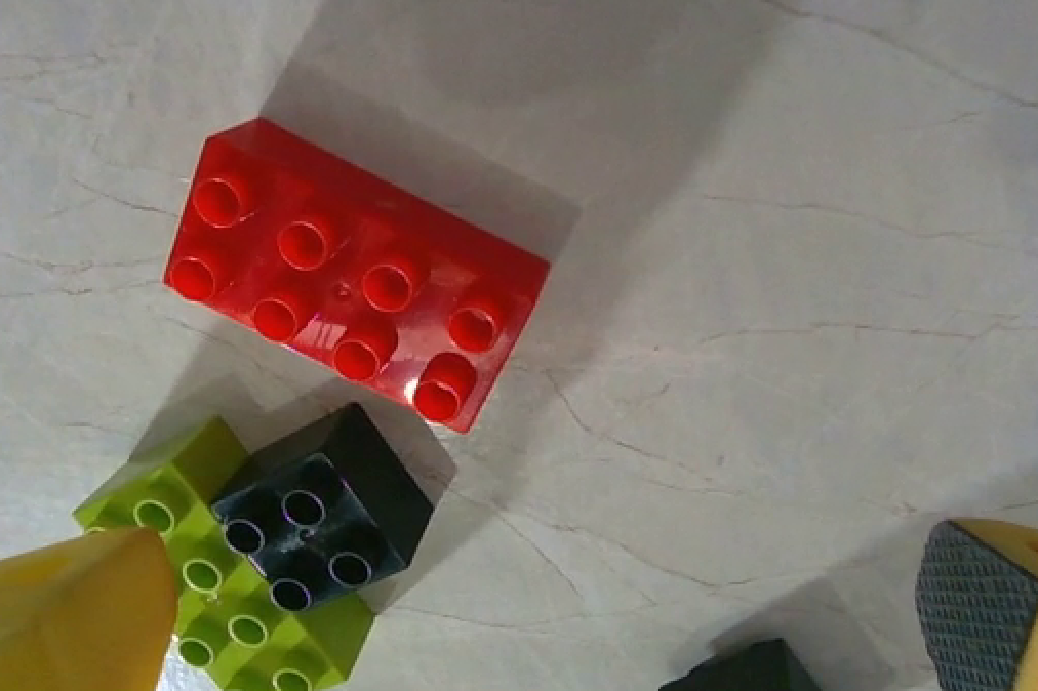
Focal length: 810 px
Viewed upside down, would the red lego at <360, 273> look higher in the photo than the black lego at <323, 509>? no
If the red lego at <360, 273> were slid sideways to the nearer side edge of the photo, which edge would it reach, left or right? left
